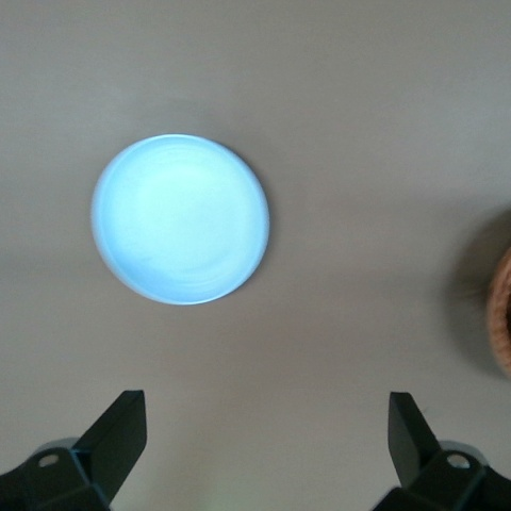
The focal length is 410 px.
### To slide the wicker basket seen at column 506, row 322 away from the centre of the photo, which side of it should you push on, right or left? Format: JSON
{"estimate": "left"}

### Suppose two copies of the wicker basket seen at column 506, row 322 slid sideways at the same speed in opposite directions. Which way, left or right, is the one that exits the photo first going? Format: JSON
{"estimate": "right"}

